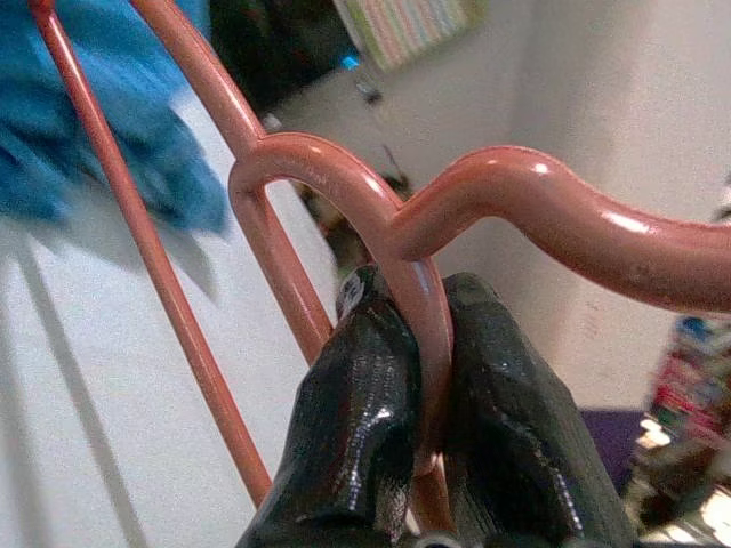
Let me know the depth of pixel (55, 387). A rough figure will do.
17 cm
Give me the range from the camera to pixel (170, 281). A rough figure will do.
17 cm
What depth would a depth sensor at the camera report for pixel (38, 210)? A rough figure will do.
19 cm
